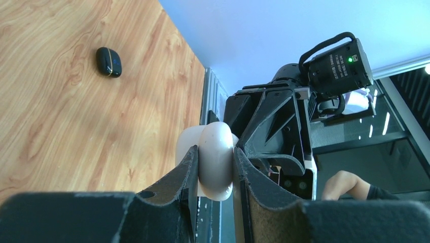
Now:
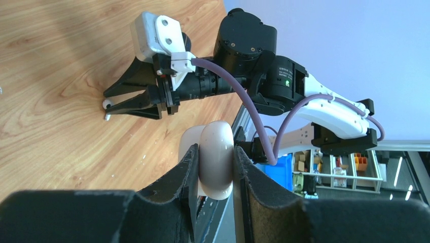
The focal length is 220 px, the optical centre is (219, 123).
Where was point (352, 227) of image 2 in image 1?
on the gripper
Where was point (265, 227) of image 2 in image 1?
on the gripper
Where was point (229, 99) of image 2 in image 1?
[189, 89]
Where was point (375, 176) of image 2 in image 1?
hidden
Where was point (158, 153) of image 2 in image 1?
hidden
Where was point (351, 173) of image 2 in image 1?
hidden
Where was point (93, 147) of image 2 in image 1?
out of view
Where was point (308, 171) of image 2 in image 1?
hidden
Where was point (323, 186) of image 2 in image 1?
hidden
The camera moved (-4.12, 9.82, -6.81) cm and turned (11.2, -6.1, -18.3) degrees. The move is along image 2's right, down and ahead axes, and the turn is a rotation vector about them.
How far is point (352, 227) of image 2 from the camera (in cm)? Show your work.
Same point in image 1: it moves with the camera, so can't triangulate
Depth ≈ 3.2 cm
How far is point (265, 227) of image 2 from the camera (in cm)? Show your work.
Same point in image 1: it moves with the camera, so can't triangulate
Depth ≈ 5.3 cm
